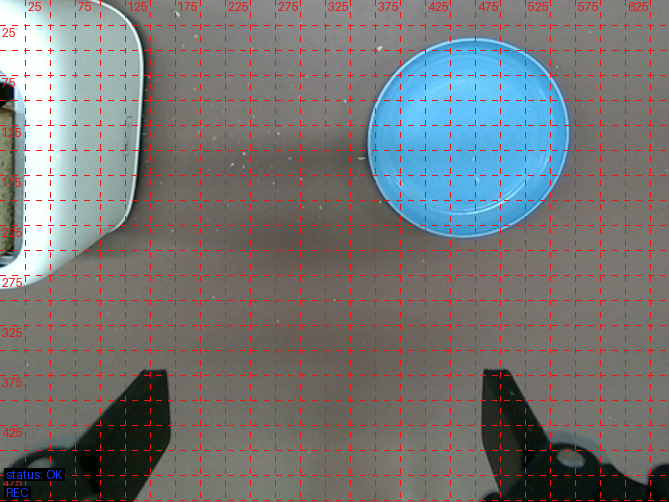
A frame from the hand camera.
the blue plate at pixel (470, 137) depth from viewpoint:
0.537 m
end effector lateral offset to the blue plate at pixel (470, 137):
right by 0.120 m
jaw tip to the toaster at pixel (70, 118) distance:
0.318 m
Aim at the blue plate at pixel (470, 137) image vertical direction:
up
